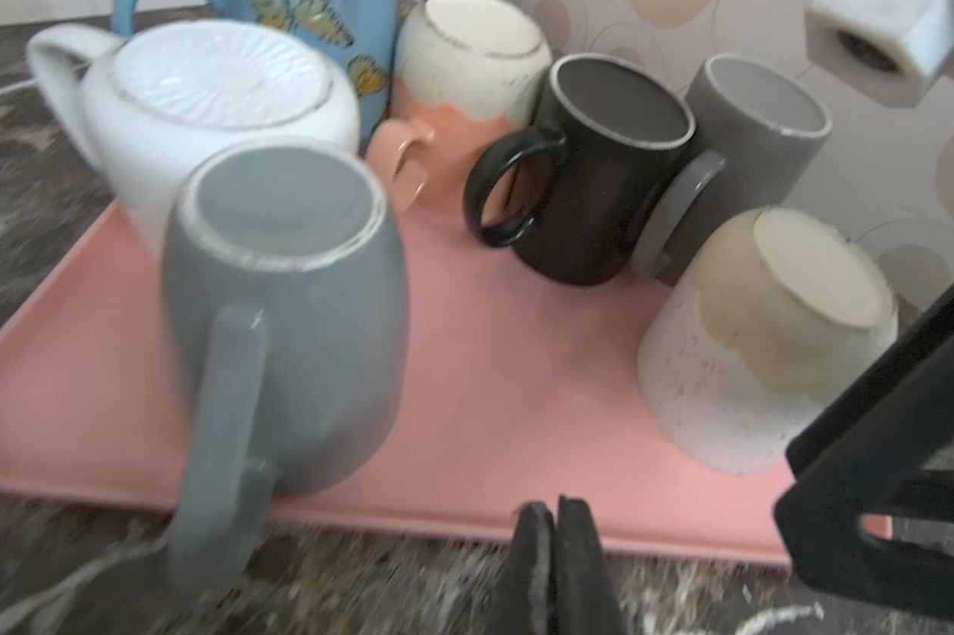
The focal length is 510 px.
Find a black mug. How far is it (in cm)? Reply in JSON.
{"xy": [596, 157], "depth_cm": 24.5}
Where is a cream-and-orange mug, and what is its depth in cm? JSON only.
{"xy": [475, 56], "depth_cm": 25.4}
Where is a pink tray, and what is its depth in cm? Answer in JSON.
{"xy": [525, 421], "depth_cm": 23.5}
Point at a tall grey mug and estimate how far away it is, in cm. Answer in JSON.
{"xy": [764, 126], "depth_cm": 25.2}
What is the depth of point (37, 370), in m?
0.188
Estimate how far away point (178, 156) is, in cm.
17.2
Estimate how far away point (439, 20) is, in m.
0.265
